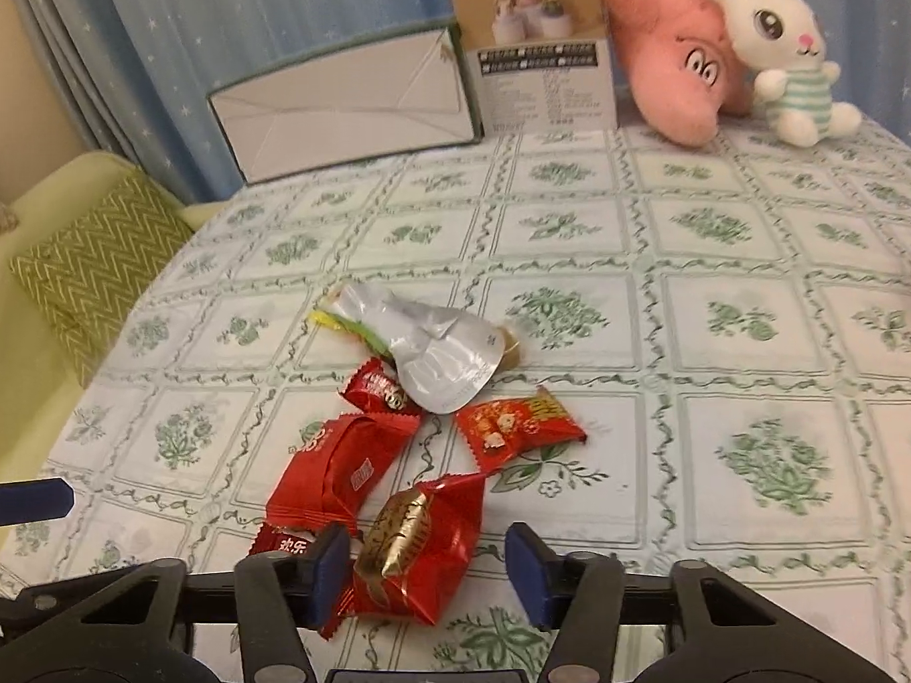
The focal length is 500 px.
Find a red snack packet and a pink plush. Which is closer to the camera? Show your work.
Red snack packet: at (503, 429), depth ≈ 20.0 cm
Pink plush: at (678, 60), depth ≈ 33.0 cm
Depths: 20.0 < 33.0
Answer: red snack packet
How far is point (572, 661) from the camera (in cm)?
6.1
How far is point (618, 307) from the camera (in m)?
0.251
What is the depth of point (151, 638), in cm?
6.0
